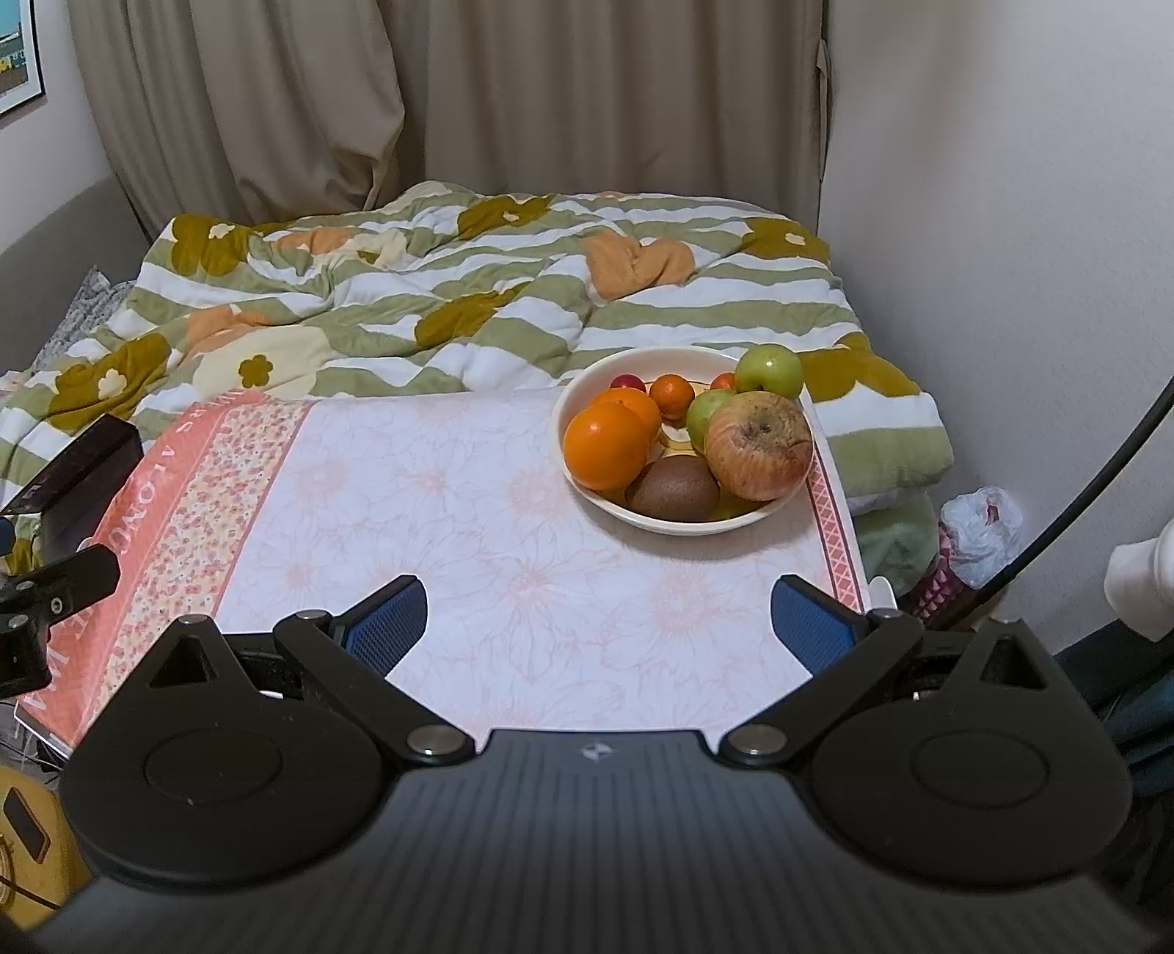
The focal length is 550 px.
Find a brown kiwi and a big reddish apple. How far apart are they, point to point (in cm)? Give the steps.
Brown kiwi: at (673, 489), depth ≈ 35.6 cm
Big reddish apple: at (760, 446), depth ≈ 32.7 cm
Offset across the image ≈ 5.7 cm
Depth offset = 35.6 - 32.7 = 2.9 cm
Distance = sqrt(offset across the image^2 + depth offset^2) = sqrt(5.7^2 + 2.9^2) = 6.4 cm
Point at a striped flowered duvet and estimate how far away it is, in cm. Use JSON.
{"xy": [441, 309], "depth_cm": 90.2}
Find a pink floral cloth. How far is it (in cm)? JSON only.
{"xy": [441, 529], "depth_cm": 39.0}
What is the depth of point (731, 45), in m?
1.10
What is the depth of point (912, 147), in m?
0.79
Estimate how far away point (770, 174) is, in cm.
136.4
